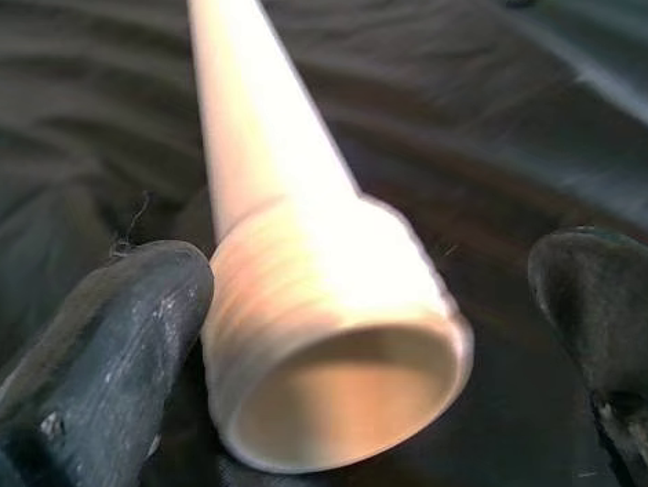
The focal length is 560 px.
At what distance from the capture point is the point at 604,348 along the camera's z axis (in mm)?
81

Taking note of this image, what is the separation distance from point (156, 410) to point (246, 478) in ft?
0.143

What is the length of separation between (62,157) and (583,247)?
196 mm

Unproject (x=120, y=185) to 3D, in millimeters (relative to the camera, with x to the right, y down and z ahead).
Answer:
(-74, -21, 201)

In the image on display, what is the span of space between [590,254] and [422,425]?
0.168 ft

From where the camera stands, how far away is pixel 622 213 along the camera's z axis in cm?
18.9

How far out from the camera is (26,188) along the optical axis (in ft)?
0.649

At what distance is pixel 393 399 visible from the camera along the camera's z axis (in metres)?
0.112

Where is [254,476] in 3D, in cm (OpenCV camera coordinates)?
(-1.4, 4.8, 11.7)

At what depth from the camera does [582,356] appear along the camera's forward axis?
88 millimetres

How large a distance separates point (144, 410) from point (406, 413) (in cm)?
5.7

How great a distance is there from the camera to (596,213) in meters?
0.188

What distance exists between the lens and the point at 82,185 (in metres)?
0.199

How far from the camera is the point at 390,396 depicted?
0.368 feet

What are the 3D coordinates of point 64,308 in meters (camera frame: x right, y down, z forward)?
(-0.034, 0.008, 0.073)

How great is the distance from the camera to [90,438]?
0.063 meters

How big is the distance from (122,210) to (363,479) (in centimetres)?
12.2

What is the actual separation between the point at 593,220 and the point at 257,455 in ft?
0.451
